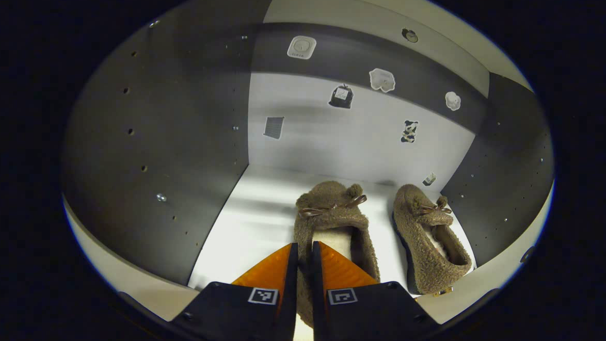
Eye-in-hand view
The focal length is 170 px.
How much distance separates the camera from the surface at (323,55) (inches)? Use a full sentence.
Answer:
The distance from the camera to the surface at (323,55) is 8.1 inches.
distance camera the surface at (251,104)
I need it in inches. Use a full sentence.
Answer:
The range from the camera to the surface at (251,104) is 10.6 inches.
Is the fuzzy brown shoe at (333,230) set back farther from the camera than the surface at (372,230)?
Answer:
nope
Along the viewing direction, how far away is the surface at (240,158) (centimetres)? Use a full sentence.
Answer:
The camera sees the surface at (240,158) at a depth of 29.7 centimetres.
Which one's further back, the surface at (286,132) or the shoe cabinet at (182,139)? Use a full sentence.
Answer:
For the surface at (286,132) versus the shoe cabinet at (182,139), the deeper object is the surface at (286,132).
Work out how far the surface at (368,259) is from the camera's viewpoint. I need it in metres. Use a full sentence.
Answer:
The surface at (368,259) sits 0.132 metres from the camera.
